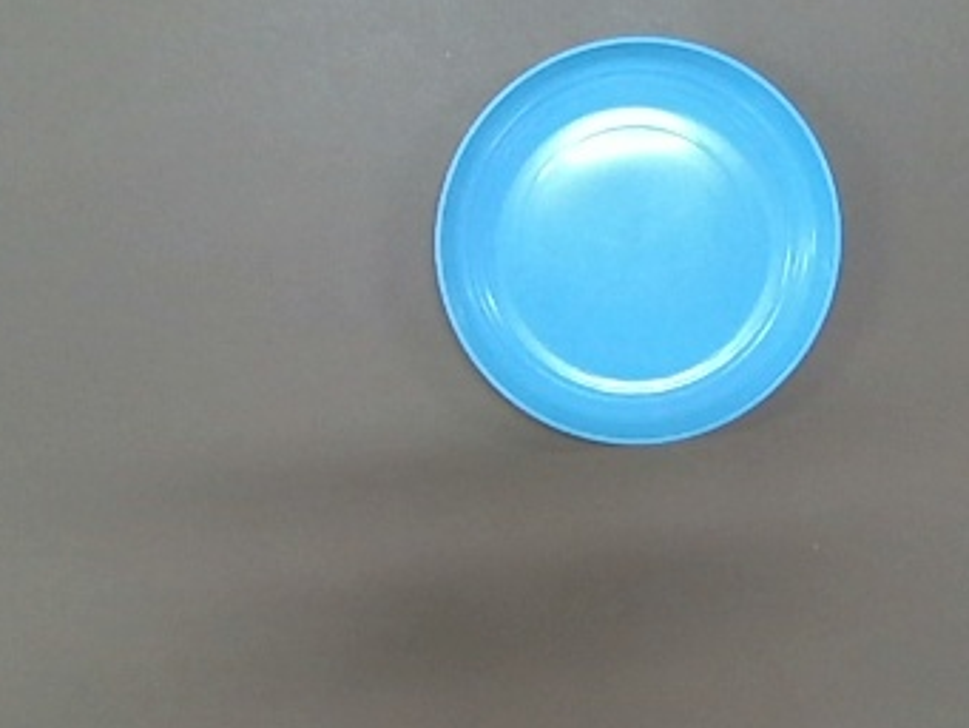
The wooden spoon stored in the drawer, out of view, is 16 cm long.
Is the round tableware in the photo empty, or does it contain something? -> The round tableware is empty.
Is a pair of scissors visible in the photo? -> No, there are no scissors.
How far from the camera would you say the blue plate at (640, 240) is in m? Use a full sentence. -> The range from the camera to the blue plate at (640, 240) is 0.554 metres.
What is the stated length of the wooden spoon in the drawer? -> 16 cm
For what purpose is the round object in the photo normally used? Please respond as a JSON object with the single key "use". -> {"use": "holding or serving food"}
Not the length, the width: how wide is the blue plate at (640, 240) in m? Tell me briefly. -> The width of the blue plate at (640, 240) is 0.200 metres.
